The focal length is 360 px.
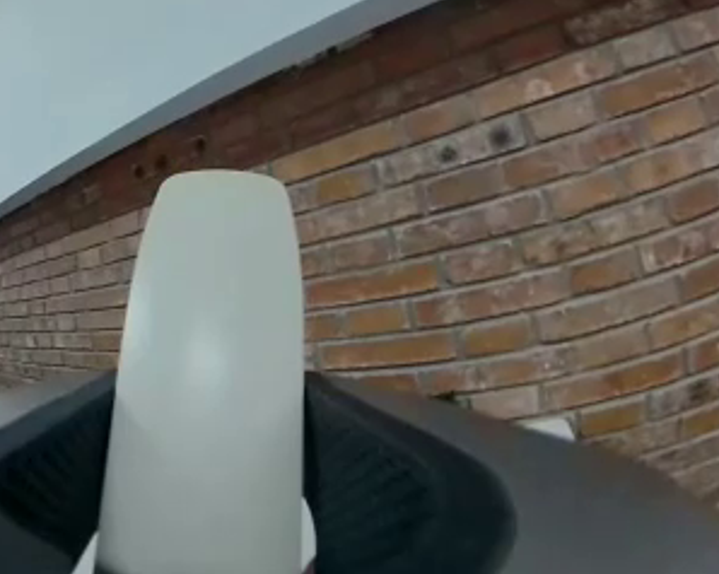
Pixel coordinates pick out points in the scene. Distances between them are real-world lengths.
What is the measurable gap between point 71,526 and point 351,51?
0.701 meters

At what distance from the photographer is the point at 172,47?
497mm

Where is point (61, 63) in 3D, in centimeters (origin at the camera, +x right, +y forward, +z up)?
(-68.6, 56.2, 52.9)

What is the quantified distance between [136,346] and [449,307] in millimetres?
592

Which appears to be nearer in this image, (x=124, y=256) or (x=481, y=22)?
(x=481, y=22)

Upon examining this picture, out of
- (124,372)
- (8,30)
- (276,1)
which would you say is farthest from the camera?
(8,30)

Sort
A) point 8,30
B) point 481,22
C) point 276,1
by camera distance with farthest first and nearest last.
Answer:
point 8,30 → point 481,22 → point 276,1

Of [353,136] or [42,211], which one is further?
[42,211]

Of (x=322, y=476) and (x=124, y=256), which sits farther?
(x=124, y=256)

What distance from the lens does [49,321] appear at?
3.035ft

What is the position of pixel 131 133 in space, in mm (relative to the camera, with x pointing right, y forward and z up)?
(-457, 604, 311)

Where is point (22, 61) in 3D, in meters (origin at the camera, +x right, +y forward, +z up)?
(-0.912, 0.593, 0.622)

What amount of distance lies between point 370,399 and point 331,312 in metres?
0.599

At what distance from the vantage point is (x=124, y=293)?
0.808m

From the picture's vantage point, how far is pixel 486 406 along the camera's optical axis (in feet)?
2.156

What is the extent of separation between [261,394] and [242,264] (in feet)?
0.115

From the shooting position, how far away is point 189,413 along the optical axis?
0.079 meters

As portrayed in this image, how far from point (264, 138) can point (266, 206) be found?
2.002 feet

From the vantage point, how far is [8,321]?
3.335ft

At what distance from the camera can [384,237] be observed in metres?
0.638

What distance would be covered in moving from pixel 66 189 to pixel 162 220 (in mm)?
1084

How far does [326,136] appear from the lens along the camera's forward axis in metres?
0.622

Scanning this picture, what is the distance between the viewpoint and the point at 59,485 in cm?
5.6
